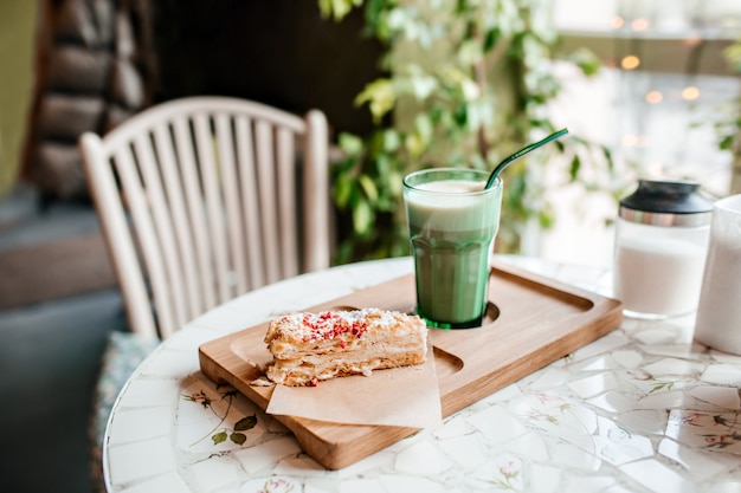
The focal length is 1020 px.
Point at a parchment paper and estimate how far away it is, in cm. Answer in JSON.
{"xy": [360, 395], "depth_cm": 76.6}
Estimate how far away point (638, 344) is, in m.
0.875
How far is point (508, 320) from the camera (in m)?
0.884
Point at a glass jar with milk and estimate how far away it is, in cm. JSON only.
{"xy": [661, 248], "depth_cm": 90.6}
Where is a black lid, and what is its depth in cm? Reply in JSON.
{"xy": [667, 203], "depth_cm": 89.1}
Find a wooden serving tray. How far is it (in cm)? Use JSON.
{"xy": [458, 356], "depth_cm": 81.8}
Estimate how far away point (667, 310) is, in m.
0.915
